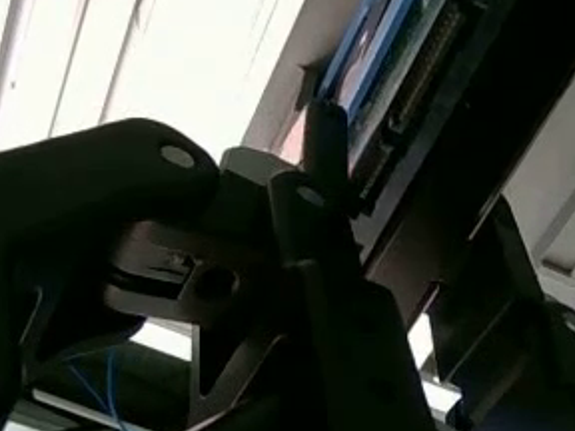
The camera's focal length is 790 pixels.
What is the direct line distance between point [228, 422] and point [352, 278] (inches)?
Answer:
1.1 in
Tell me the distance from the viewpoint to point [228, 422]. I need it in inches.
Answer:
3.2 in
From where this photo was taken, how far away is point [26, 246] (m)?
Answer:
0.086 m
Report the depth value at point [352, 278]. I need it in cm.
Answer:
10.1 cm
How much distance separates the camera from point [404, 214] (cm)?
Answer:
13.2 cm
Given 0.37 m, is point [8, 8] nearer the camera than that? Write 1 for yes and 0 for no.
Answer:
1
